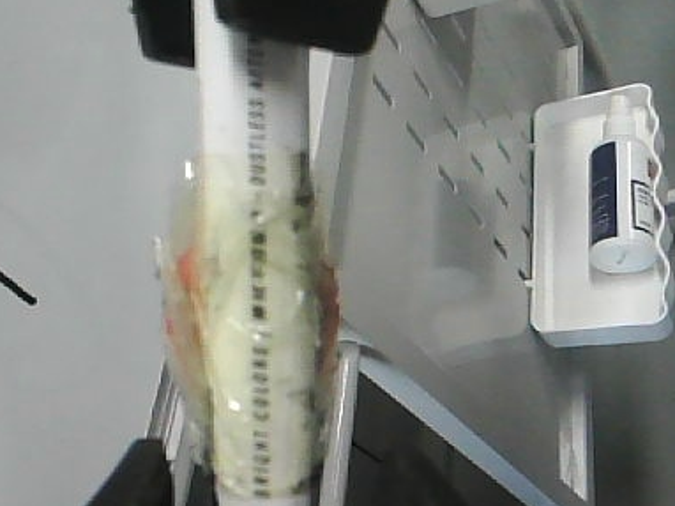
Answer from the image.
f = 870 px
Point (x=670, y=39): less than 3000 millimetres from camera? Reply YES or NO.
YES
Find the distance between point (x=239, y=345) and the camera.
110 millimetres
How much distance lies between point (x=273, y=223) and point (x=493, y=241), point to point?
484 millimetres
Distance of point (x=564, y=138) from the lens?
693 millimetres
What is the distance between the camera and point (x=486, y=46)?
627 millimetres
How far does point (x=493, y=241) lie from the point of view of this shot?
581 millimetres
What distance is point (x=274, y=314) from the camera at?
110 millimetres
